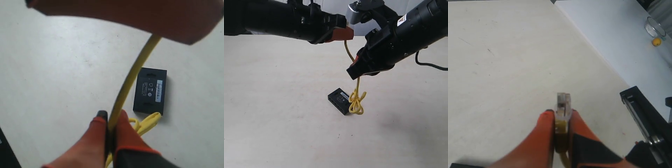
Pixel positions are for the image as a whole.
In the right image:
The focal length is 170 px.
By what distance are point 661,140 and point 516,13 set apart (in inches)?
23.44

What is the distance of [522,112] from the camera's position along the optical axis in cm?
41.2

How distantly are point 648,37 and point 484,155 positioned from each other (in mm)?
1163

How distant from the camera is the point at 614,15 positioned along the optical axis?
1.005 metres

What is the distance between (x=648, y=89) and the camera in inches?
29.82

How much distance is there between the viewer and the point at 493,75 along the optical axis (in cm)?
42.9

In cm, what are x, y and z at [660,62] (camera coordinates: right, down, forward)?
(58.7, -7.9, 100.8)

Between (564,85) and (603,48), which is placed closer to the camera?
(564,85)

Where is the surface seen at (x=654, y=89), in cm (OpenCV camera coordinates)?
(43.4, 6.1, 79.2)

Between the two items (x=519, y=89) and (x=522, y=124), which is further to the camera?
(x=519, y=89)

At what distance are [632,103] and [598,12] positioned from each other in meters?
0.762

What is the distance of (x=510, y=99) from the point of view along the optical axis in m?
0.414

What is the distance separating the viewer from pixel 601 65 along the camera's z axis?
0.738 metres

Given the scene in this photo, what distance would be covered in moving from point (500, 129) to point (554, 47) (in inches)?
14.23

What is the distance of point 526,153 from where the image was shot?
68 mm

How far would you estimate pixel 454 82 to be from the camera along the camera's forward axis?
0.369 metres

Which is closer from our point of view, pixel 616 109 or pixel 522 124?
pixel 522 124
